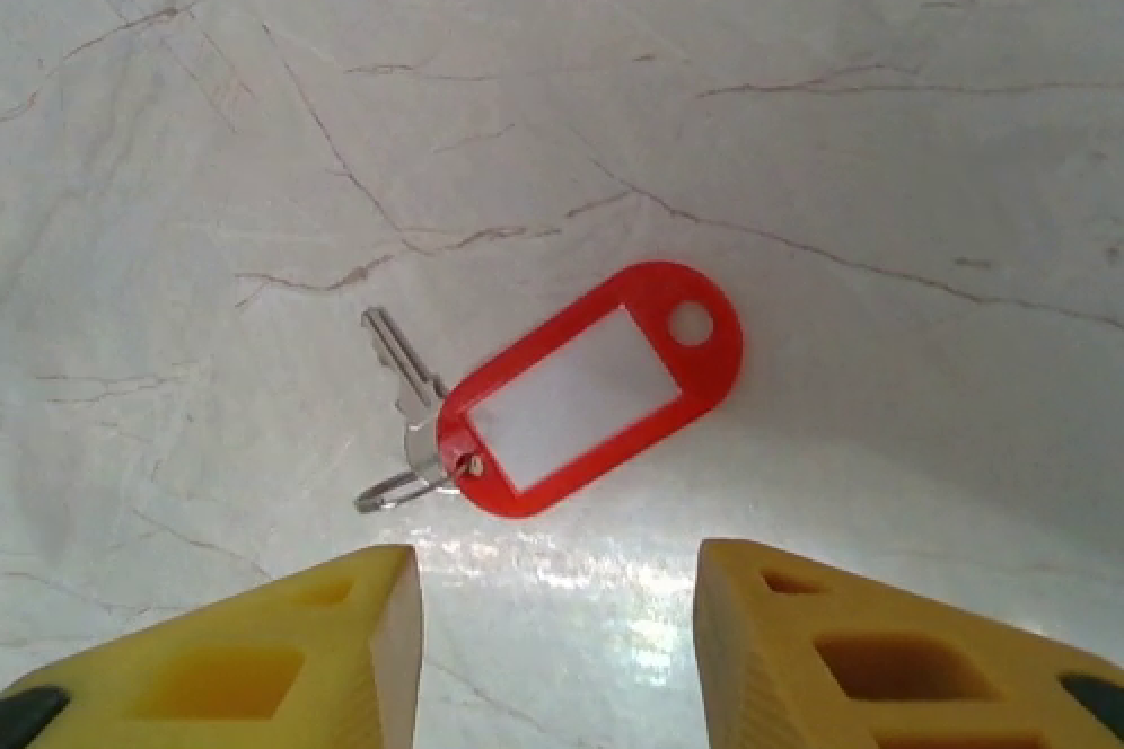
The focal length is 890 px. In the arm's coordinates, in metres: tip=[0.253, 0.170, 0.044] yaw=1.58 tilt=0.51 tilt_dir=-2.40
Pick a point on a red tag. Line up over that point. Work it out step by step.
Red tag: at (637, 357)
Going straight down, the gripper lands at: (639, 486)
Gap right in the image: about 0.000 m
Gap up in the image: about 0.019 m
Image right, in the arm's axes = (cos(yaw), sin(yaw)) = (cos(1.58), sin(1.58)) = (-0.009, 1.000)
Image up, in the arm's axes = (-sin(yaw), cos(yaw)) = (-1.000, -0.009)
Move = gap right * image right + gap up * image up = 0.000 * (-0.009, 1.000) + 0.019 * (-1.000, -0.009) = (-0.019, 0.000) m
Target = tip + move = (0.253, 0.170) + (-0.019, 0.000) = (0.234, 0.170) m
Length of the move = sqrt((-0.019)^2 + 0.000^2) = 0.019 m
Lined up before moving (within 0.02 m)? 0.019 < 0.02, so yes
